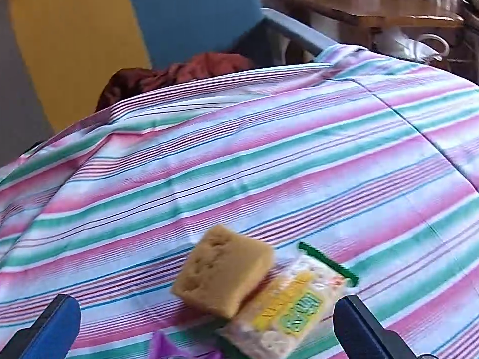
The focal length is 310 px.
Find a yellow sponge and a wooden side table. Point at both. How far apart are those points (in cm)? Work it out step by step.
Yellow sponge: at (223, 276), depth ~ 22.7 cm
Wooden side table: at (372, 9), depth ~ 68.1 cm
Gap across the image ~ 81.9 cm
Depth gap = 68.1 - 22.7 = 45.4 cm
Straight-line distance = sqrt(gap across the image**2 + depth gap**2) = sqrt(81.9**2 + 45.4**2) = 93.6 cm
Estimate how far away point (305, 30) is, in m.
0.664
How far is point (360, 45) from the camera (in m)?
0.701
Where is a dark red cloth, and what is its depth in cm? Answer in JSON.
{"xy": [178, 73], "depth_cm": 56.3}
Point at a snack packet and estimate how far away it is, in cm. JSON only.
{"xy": [287, 316], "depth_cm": 20.5}
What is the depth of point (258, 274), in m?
0.229
